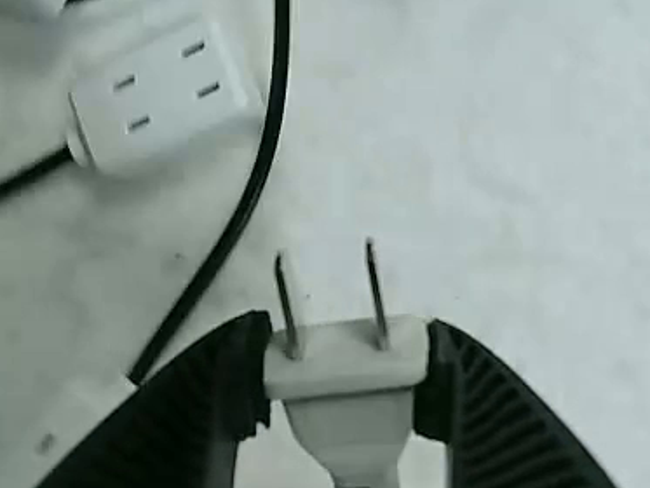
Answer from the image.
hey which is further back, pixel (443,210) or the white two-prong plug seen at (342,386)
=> Pixel (443,210)
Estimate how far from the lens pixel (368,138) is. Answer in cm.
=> 22.8 centimetres
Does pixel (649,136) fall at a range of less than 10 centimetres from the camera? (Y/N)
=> N
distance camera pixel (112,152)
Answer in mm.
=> 223 millimetres
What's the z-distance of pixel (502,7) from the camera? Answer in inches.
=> 8.8 inches
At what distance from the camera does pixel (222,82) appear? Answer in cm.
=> 21.6 centimetres
